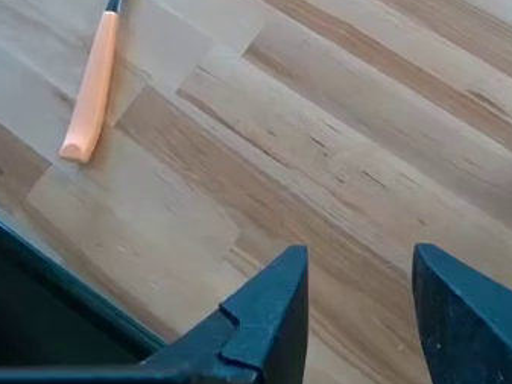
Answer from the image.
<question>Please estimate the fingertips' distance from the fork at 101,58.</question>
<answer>30.2 cm</answer>
